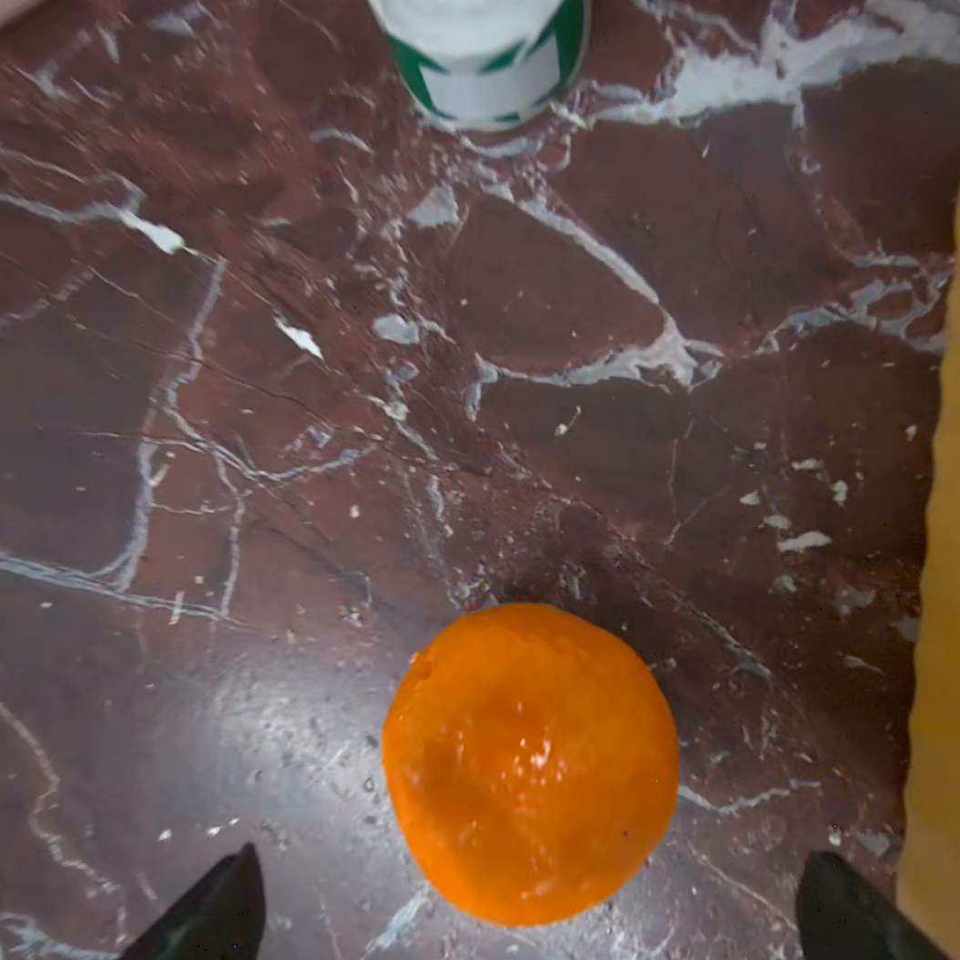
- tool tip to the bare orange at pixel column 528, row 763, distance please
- Around 0.028 metres to the bare orange at pixel column 528, row 763.
